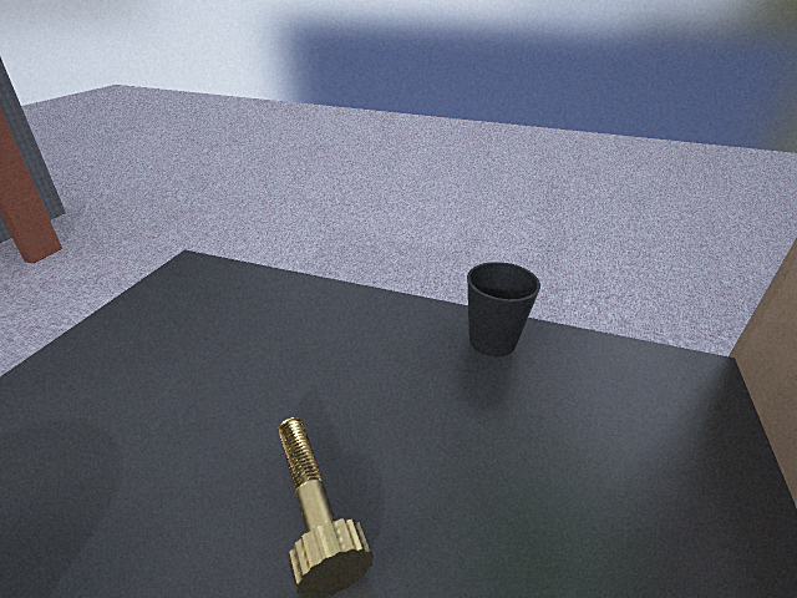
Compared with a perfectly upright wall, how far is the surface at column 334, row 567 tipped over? roughly 0 deg
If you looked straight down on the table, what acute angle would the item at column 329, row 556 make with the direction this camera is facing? roughly 24 deg
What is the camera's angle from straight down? roughly 55 deg
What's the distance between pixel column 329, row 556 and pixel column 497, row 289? roughly 30.9 centimeters
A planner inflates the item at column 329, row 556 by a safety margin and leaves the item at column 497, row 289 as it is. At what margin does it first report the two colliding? roughly 19.1 centimeters
